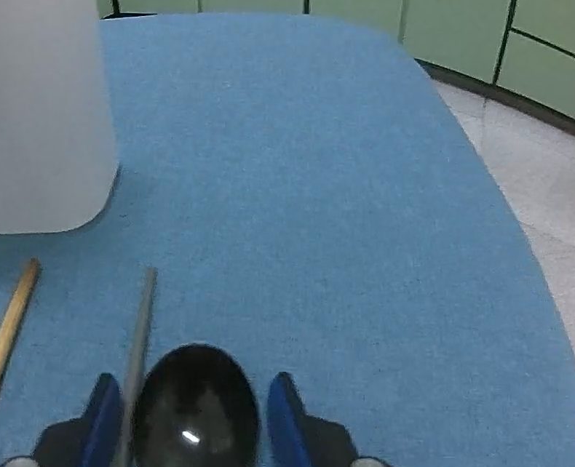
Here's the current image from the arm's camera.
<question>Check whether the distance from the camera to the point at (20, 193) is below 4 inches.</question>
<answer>No.</answer>
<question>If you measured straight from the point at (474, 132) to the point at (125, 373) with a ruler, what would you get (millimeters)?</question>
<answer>My estimate is 1373 millimeters.</answer>
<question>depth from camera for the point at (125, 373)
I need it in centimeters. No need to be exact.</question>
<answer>Somewhere near 13 centimeters.</answer>
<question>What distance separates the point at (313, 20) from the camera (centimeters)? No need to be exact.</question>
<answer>Its depth is about 38 centimeters.</answer>
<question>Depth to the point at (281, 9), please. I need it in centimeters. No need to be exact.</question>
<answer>Approximately 159 centimeters.</answer>
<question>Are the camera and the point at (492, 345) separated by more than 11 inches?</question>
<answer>No.</answer>
